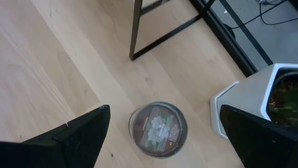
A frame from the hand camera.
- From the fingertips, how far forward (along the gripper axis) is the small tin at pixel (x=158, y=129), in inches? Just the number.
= 3.1
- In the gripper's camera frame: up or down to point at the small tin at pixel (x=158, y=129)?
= down
